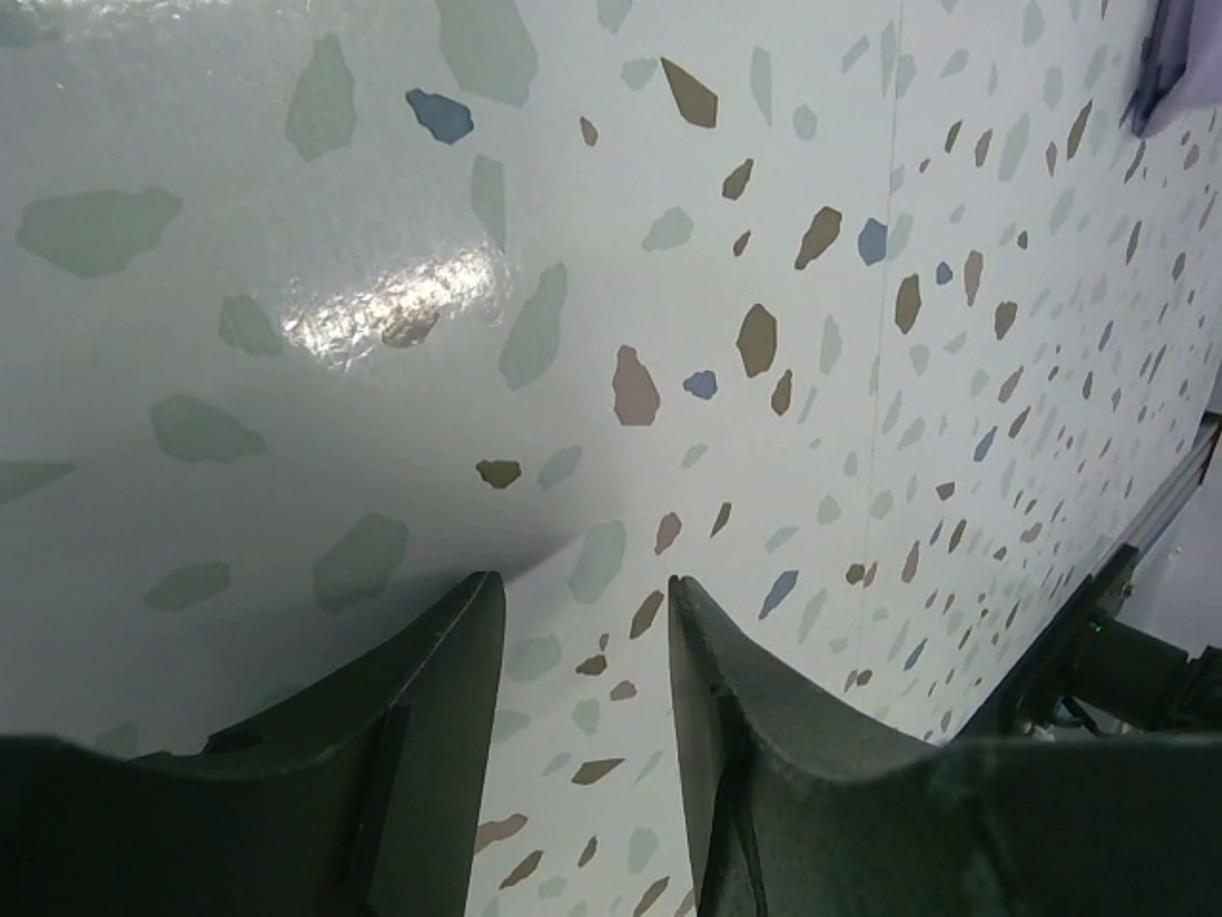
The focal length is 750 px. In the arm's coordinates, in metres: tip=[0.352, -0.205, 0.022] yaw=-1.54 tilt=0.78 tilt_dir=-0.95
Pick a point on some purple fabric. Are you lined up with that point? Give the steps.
Purple fabric: pixel (1180, 71)
Where the gripper would land, going straight down: (540, 557)
Offset right in the picture ≈ 0.290 m
Offset up in the picture ≈ 0.103 m
Picture right, in the arm's axes = (cos(yaw), sin(yaw)) = (cos(-1.54), sin(-1.54)) = (0.031, -1.000)
Picture up, in the arm's axes = (-sin(yaw), cos(yaw)) = (1.000, 0.031)
Move = offset right × picture right + offset up × picture up = 0.290 × (0.031, -1.000) + 0.103 × (1.000, 0.031) = (0.112, -0.287) m
New position = tip + move = (0.352, -0.205) + (0.112, -0.287) = (0.464, -0.492) m
Distance to move = √(0.112² + (-0.287)²) = 0.308 m
Lined up (within 0.02 m)? 0.308 ≥ 0.02, so no
